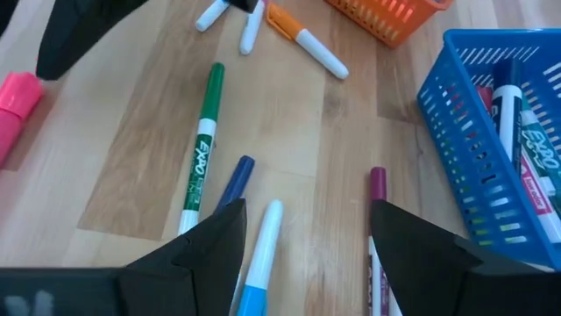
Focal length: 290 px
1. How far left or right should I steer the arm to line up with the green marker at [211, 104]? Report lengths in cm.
left by 5.8
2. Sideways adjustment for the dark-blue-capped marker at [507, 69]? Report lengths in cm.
right by 15.4
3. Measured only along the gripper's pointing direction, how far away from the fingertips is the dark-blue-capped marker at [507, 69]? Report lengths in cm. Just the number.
12.2
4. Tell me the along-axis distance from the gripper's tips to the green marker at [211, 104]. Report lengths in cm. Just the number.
9.4
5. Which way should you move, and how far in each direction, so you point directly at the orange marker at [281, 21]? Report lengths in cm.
left by 1.1 and up by 8.0
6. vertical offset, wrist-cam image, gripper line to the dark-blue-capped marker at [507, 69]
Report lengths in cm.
up by 4.5
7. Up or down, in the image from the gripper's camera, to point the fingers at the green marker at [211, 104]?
up
